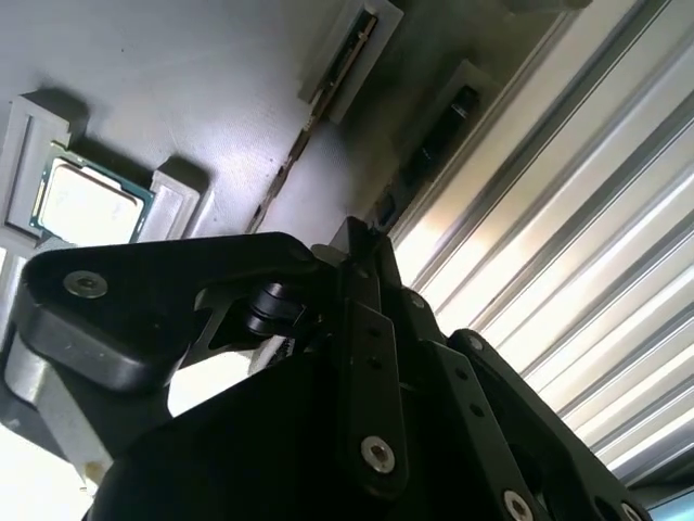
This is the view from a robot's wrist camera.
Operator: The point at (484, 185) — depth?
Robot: 0.171 m.
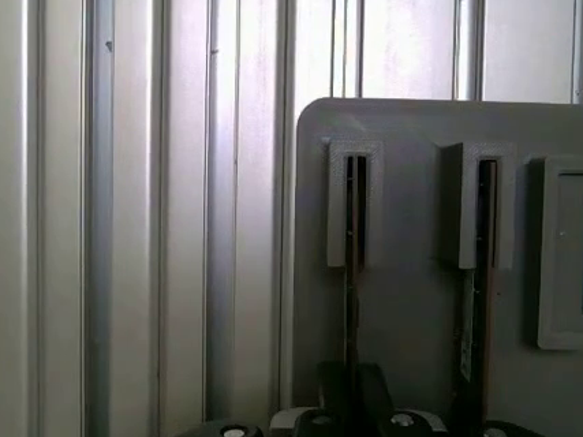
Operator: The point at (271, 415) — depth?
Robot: 0.177 m.
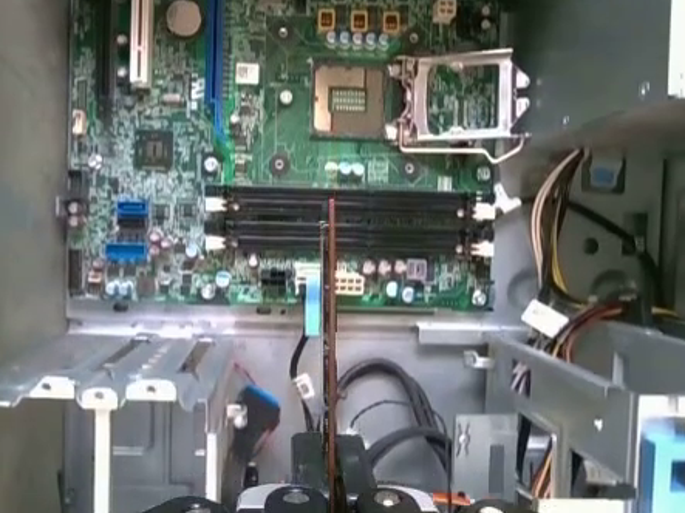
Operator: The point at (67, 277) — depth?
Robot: 0.340 m.
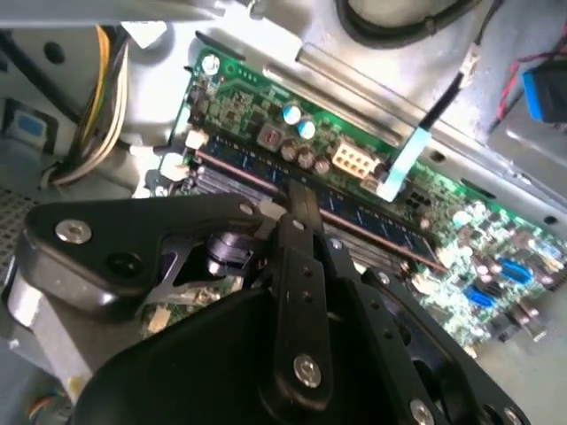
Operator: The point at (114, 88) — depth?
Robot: 0.168 m.
